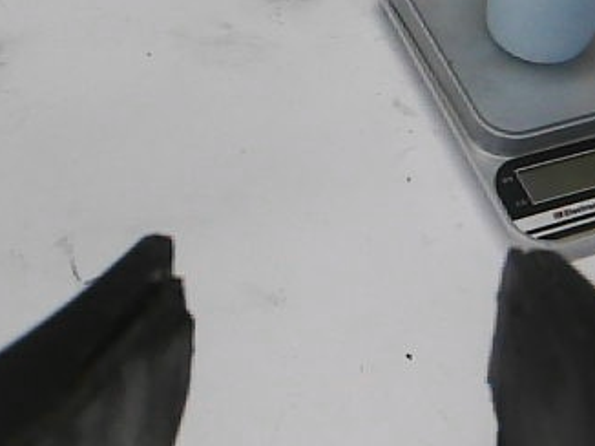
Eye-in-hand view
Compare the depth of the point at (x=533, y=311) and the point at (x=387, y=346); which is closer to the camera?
the point at (x=533, y=311)
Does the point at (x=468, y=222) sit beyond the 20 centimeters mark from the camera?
yes
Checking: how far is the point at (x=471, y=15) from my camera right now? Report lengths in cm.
47.3 centimeters
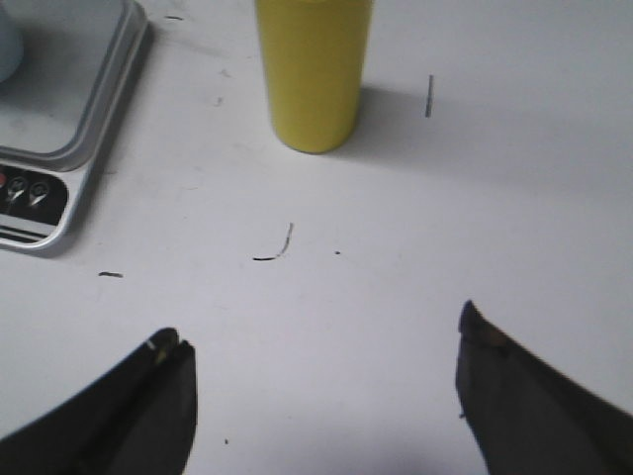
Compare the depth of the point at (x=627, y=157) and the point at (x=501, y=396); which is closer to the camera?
the point at (x=501, y=396)
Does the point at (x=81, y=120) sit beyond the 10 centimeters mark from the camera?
yes
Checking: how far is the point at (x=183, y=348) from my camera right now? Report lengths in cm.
10.9 centimeters
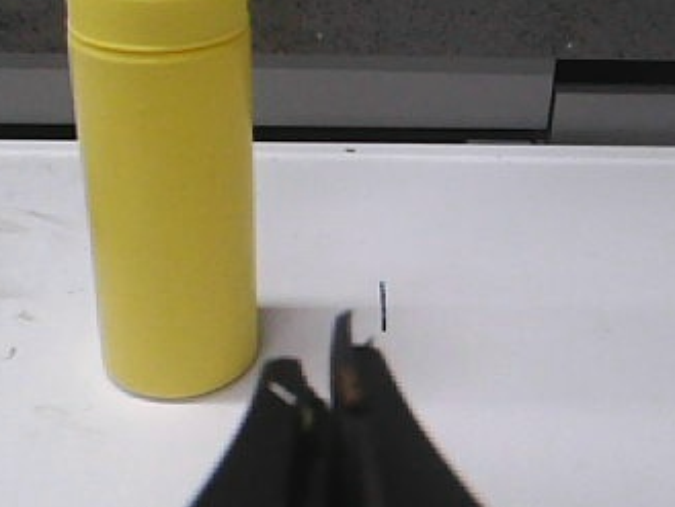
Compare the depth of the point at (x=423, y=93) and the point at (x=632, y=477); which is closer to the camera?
the point at (x=632, y=477)
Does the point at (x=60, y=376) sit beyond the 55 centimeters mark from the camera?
no
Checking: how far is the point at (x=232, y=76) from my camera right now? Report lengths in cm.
33.3 centimeters
